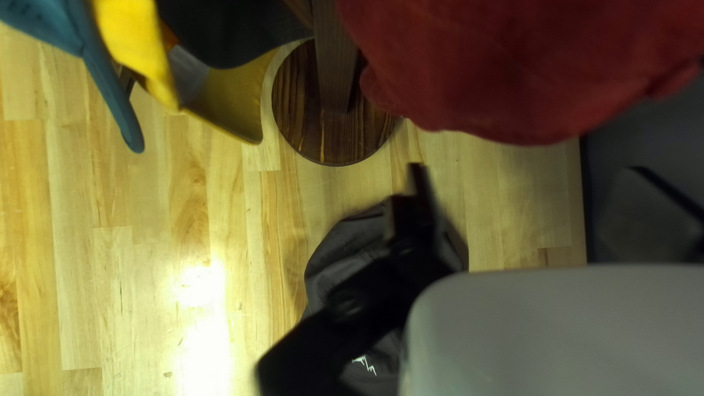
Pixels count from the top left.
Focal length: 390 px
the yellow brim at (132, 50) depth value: 18.1 centimetres
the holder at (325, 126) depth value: 46.6 centimetres
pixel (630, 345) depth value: 6.2 centimetres
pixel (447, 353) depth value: 6.4 centimetres
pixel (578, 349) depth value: 6.2 centimetres
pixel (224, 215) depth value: 48.1 centimetres
